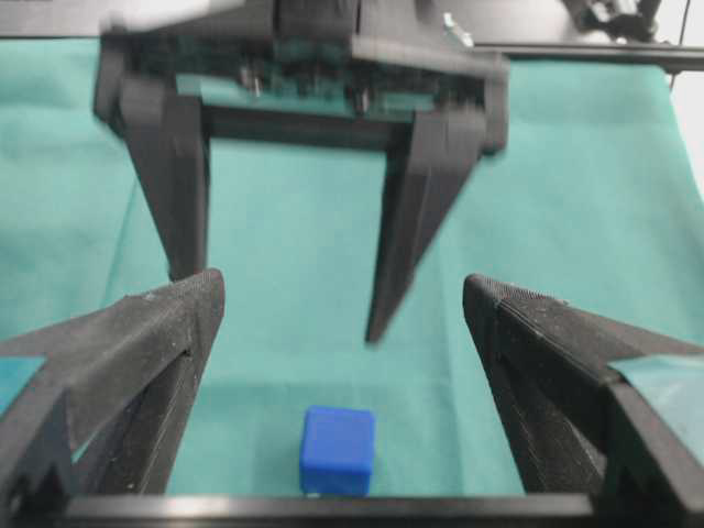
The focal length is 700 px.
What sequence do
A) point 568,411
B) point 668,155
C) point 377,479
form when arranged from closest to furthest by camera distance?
point 568,411
point 377,479
point 668,155

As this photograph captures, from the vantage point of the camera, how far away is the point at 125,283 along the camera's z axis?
492 mm

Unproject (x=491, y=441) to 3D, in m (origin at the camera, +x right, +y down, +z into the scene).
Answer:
(0.093, 0.111, 0.428)

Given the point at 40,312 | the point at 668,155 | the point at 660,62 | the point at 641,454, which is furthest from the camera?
the point at 660,62

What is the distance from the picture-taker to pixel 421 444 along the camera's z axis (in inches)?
16.74

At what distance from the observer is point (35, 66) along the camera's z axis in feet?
2.055

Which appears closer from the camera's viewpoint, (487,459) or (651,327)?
(487,459)

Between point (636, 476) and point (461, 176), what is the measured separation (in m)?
0.145

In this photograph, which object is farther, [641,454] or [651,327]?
[651,327]

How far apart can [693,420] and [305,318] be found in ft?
1.301

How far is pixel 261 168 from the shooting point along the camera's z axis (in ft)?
1.854

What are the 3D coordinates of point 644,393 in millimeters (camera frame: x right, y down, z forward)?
(40, 17, 92)

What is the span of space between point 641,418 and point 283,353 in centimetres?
38.2

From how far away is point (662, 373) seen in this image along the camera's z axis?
96mm

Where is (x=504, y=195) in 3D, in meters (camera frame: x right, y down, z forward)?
(0.131, -0.052, 0.556)

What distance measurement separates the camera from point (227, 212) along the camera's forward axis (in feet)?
1.756

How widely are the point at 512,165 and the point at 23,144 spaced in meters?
0.402

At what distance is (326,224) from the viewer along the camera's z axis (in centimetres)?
53.1

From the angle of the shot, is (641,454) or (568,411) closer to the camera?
(641,454)

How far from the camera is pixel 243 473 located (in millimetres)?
411

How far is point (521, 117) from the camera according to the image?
613mm

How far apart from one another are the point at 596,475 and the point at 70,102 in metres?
0.585

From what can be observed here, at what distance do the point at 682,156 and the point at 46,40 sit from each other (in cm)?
57.8
